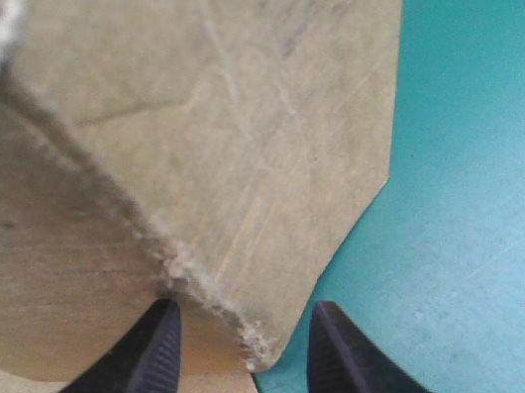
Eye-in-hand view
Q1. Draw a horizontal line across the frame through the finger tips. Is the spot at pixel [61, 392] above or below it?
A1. Below.

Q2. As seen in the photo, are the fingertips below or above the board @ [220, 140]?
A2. Below.

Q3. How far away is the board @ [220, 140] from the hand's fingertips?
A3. 5.0 centimetres.

